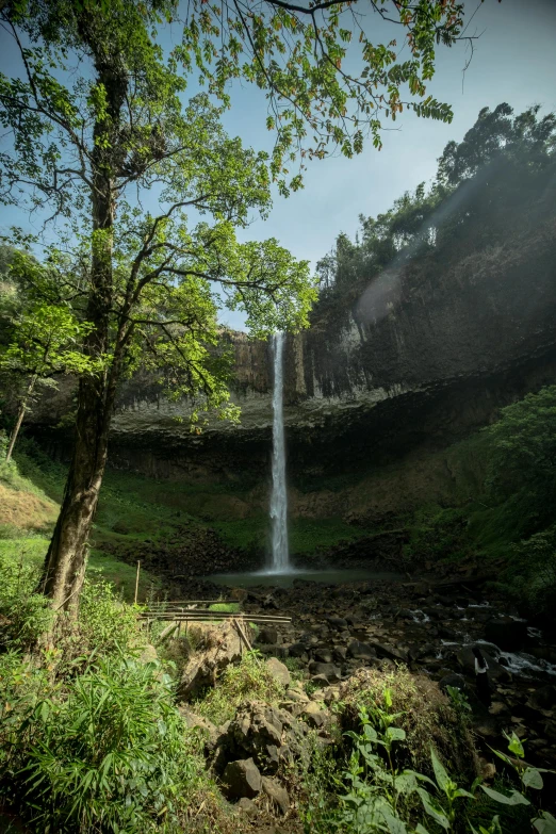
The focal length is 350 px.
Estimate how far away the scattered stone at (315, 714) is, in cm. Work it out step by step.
Endpoints: (305, 705), (325, 725)
Real size ~ 28.9 cm
Size in pixels = sqrt((325 - 305)**2 + (725 - 705)**2) = 28 px
Depth = focal length * real size / size in pixels = 350 * 28.9 / 28 = 361.2 cm
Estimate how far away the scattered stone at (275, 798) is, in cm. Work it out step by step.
Endpoints: (262, 776), (288, 811)
Real size ~ 33.8 cm
Size in pixels = sqrt((288 - 262)**2 + (811 - 776)**2) = 44 px
Depth = focal length * real size / size in pixels = 350 * 33.8 / 44 = 268.9 cm
